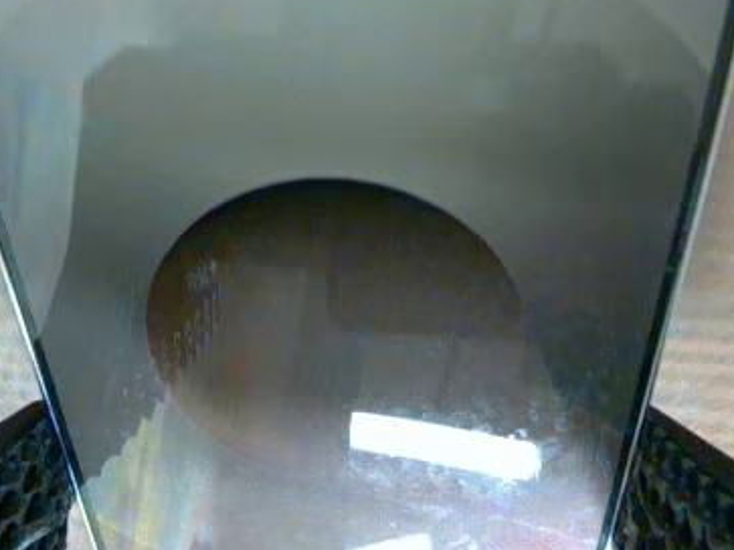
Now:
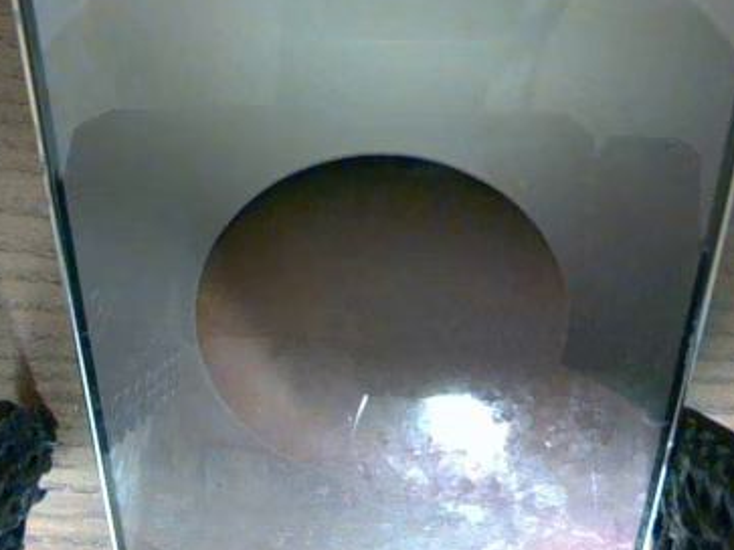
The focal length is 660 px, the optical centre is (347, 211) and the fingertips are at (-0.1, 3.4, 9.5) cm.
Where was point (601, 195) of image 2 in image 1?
[557, 217]
